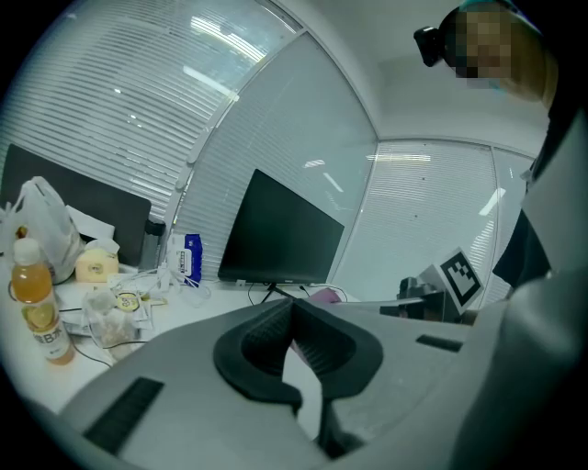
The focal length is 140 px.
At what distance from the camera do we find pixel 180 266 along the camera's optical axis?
0.39 metres

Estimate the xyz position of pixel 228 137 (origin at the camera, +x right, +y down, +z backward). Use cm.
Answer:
(-25.7, -37.2, -44.5)

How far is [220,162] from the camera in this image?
459mm

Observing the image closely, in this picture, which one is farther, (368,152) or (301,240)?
(368,152)

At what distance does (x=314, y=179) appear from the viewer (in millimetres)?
800

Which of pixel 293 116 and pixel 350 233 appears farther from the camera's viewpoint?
pixel 350 233

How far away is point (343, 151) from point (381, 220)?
67.2 centimetres

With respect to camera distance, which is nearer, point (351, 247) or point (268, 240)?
point (268, 240)

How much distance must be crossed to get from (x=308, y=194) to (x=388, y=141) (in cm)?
128.2

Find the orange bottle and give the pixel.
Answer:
[36, 308]

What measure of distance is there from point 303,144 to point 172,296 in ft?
2.89

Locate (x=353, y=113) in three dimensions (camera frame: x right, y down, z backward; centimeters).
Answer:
(48.6, -99.4, -88.6)

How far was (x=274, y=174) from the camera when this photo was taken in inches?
24.65

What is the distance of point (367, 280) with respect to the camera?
1.06 meters

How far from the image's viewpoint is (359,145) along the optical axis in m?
1.04

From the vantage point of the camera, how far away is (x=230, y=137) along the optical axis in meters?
0.45

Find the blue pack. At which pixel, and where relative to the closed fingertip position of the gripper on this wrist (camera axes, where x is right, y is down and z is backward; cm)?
(190, 257), offset (-36.5, 3.1, -29.8)

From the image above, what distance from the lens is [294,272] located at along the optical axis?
2.024ft

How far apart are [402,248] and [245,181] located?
118.1 cm
